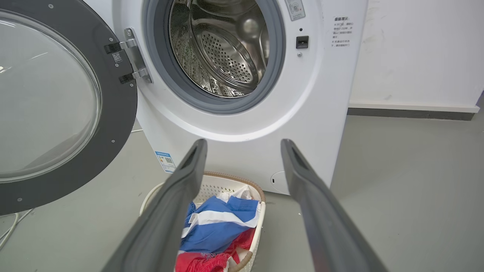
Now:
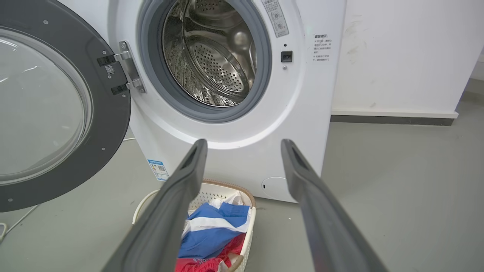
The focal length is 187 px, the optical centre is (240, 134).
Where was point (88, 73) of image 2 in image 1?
[93, 62]
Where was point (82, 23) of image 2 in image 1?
[86, 8]
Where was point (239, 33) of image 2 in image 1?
[248, 20]
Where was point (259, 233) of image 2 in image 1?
[268, 228]
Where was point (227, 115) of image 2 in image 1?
[236, 107]
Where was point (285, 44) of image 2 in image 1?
[301, 29]
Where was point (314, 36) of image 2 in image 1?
[334, 19]
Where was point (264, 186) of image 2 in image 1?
[273, 180]
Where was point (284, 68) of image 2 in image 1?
[299, 55]
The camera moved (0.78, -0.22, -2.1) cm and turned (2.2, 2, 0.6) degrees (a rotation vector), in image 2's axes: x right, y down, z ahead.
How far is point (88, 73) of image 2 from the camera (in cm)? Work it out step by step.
Same point in image 1: (93, 62)
Lens distortion: small
With the camera's turn undone = (93, 62) rotated by (-2.2, -2, -0.6) degrees = (84, 70)
Disparity in x = 84 - 88 = -4 px, too small to triangulate
Depth ≈ 41.9 cm
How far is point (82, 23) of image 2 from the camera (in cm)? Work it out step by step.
Same point in image 1: (86, 8)
Lens distortion: too large to triangulate
Depth ≈ 39.2 cm
